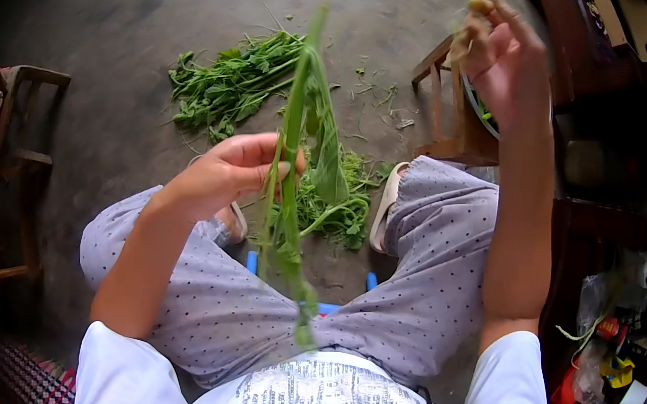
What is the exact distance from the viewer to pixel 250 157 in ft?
0.841

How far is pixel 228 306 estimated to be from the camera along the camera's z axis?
403mm

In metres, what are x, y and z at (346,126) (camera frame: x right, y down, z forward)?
(0.066, -0.204, 0.768)

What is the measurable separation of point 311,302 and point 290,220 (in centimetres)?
10.5

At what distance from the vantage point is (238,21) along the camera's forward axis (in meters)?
0.707

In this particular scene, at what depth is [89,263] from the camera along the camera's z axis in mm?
280

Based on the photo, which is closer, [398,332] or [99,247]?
[99,247]

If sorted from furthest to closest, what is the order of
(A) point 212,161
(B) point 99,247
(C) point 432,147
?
(C) point 432,147
(B) point 99,247
(A) point 212,161

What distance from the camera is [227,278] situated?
17.20 inches

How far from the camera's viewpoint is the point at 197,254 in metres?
0.410

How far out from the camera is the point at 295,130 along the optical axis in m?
0.253

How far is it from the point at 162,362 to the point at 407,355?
34.3cm

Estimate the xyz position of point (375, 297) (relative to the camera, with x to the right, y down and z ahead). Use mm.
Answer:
(81, 141, 413)

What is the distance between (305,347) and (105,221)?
0.306 metres

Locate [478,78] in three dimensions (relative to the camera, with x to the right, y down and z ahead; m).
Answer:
(0.154, -0.117, 0.234)

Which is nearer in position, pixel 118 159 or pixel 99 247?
pixel 99 247

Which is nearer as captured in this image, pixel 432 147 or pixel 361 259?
pixel 432 147

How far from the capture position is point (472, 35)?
0.206 m

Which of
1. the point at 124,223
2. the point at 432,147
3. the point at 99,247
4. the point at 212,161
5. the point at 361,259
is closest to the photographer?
the point at 212,161

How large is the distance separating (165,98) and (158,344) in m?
0.663

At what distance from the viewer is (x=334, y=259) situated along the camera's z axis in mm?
800

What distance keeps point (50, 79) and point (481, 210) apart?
1142 mm

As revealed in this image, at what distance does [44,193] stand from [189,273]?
2.812 ft
